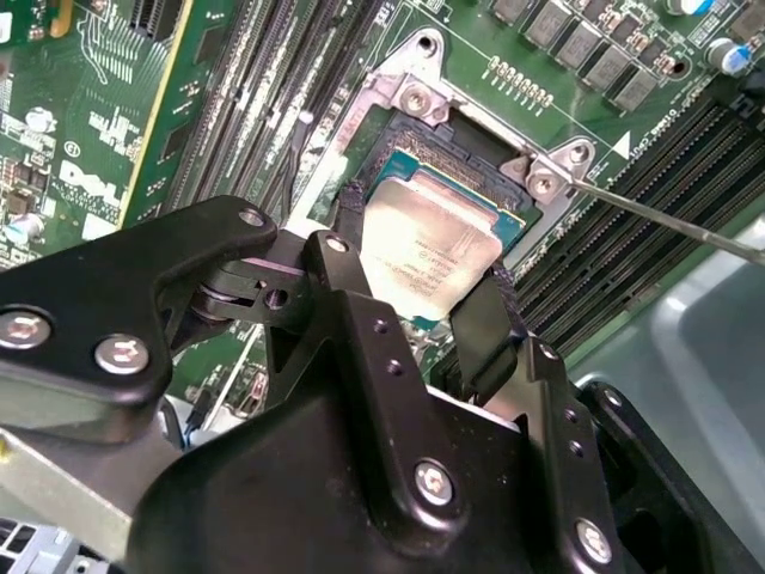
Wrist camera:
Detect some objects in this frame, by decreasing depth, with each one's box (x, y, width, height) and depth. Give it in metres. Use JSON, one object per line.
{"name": "thin metal rod", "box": [202, 324, 61, 106], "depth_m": 0.198}
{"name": "green motherboard", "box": [0, 0, 765, 411], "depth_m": 0.147}
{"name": "metal CPU socket bracket", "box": [293, 28, 302, 202], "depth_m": 0.131}
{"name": "thin metal rod", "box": [573, 179, 192, 88], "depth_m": 0.100}

